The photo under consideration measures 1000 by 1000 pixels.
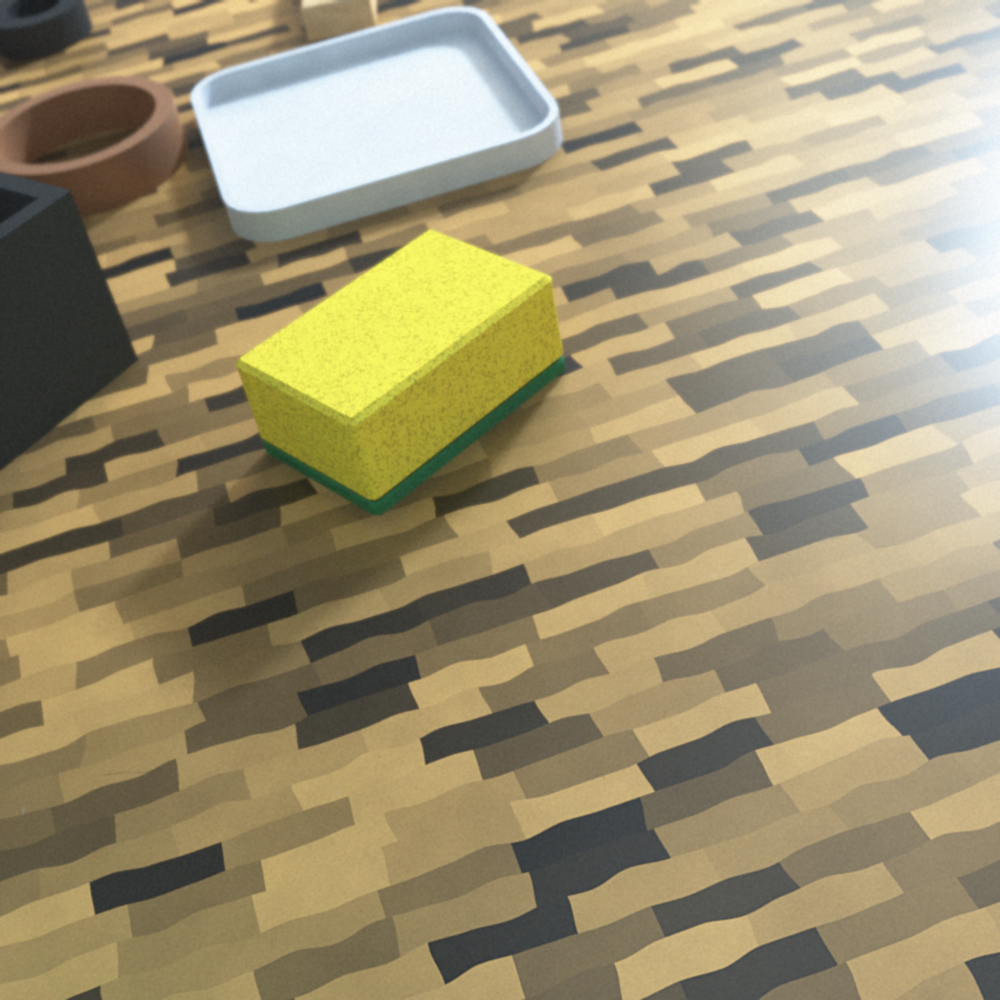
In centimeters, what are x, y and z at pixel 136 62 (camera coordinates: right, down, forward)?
(-19.4, -23.4, 77.6)

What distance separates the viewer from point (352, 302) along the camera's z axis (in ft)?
1.621

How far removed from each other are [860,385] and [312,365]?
0.594 feet

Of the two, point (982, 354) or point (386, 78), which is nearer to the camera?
point (982, 354)

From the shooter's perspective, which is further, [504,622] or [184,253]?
[184,253]

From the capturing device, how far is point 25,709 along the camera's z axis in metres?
0.433

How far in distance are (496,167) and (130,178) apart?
0.168 metres

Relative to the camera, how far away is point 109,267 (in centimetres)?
61.9

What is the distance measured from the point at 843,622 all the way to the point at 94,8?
633 millimetres

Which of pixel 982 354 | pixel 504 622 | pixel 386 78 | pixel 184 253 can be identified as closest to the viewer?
pixel 504 622

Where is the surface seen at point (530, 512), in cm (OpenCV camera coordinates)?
(1.0, 0.4, 46.2)

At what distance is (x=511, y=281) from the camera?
1.602ft

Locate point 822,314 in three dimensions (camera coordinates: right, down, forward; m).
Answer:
(0.114, -0.066, 0.515)

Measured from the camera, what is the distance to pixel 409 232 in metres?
0.602

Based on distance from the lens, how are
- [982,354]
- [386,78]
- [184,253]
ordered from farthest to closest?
[386,78]
[184,253]
[982,354]

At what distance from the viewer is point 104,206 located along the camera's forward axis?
2.149ft

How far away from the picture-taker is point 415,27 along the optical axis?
72.6cm

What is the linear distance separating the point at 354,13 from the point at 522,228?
0.229 metres

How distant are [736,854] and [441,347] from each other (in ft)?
0.625

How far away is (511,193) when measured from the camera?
2.007 feet

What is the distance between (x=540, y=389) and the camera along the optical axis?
0.507m

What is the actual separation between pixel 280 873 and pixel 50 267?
0.820 feet

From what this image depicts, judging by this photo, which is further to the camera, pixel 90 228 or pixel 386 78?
pixel 386 78
